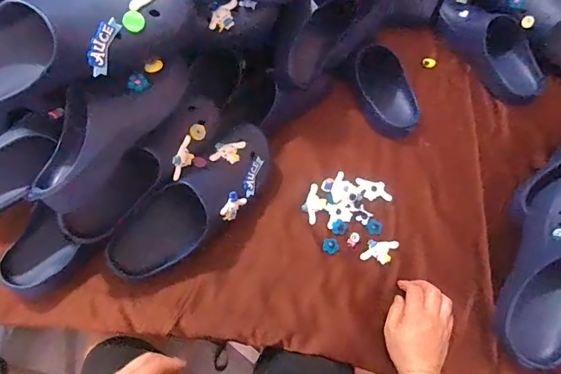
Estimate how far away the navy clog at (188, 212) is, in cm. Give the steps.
Edge pixels: (114, 272), (268, 144)
True size ≈ 30.9 cm
Apparent size = √((268 − 114)² + (272 − 144)²) = 200 px
Focal length ≈ 400 px
Distance = focal length × true size / apparent size = 400 × 30.9 / 200 = 61.8 cm
